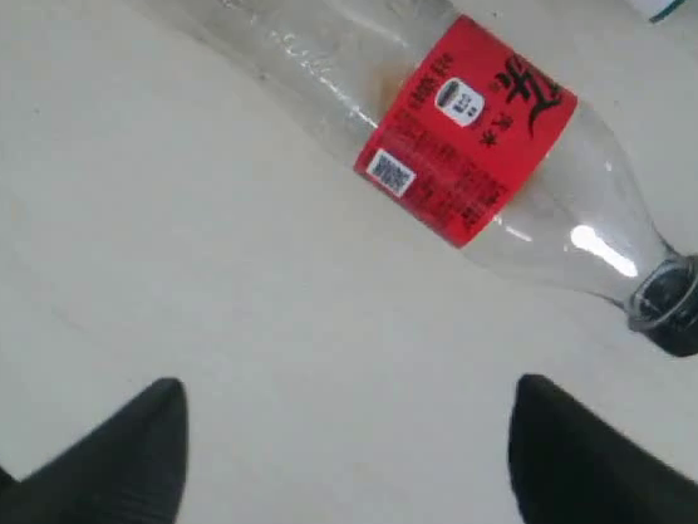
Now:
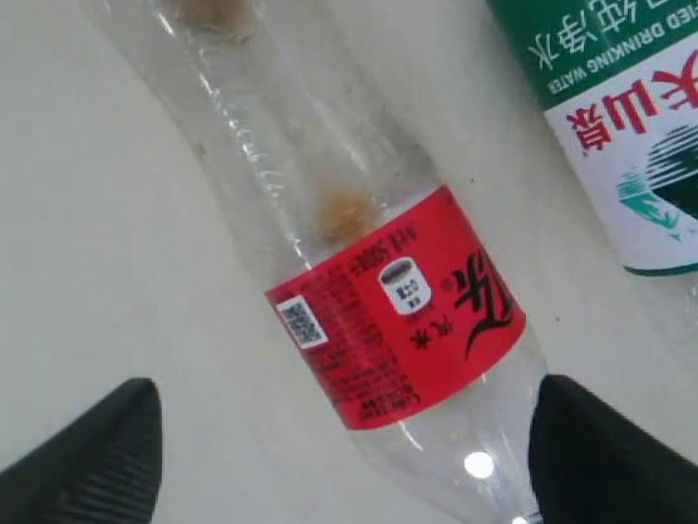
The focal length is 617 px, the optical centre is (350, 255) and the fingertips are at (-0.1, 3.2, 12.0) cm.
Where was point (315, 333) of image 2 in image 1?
[404, 175]
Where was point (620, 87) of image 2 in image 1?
out of view
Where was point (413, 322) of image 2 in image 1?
[477, 127]
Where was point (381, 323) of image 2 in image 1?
[451, 140]
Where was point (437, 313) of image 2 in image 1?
[494, 113]
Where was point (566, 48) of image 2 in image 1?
out of view
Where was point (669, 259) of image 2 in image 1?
out of view
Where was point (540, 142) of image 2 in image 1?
out of view
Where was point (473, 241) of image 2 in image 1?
[506, 49]
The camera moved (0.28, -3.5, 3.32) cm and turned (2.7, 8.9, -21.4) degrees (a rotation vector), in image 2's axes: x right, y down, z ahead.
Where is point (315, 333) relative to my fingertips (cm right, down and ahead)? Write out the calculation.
Match in image 1: (404, 175)
Lens distortion: small
With the camera's turn undone = (404, 175) rotated by (-2.7, -8.9, 21.4) degrees = (330, 211)
Shift in y = 211 − 333 = -122 px
Pixels from centre = 211 − 255 = -44 px
Depth = (focal length × move down − pixels from centre × move ahead) / shift = (617 × (-3.5) − (-44) × 3.32) / (-122) = (-2159.5 − (-146.08)) / (-122) = -2013.42 / (-122) = 16.5 cm
Right of the camera = (x − centre x) × depth / focal length = (315 − 350) × 16.5 / 617 = -0.9 cm
Down from the camera = (y − centre y) × depth / focal length = (333 − 255) × 16.5 / 617 = 2.1 cm
From the fingertips = (right, down, depth) − fingertips = (-0.9, 2.1, 16.5) − (-0.1, 3.2, 12.0) = (-0.8, -1.1, 4.5) cm
Between the fingers? no
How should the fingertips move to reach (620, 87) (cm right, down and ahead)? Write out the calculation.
Match in image 1: out of view, so can't triangulate
Depth ≈ 15.4 cm
Right of the camera = (x − centre x) × depth / focal length = (620 − 350) × 15.4 / 617 = 6.7 cm
Down from the camera = (y − centre y) × depth / focal length = (87 − 255) × 15.4 / 617 = -4.2 cm
From the fingertips = (right, down, depth) − fingertips = (6.7, -4.2, 15.4) − (-0.1, 3.2, 12.0) = (6.8, -7.4, 3.4) cm
Between the fingers? no
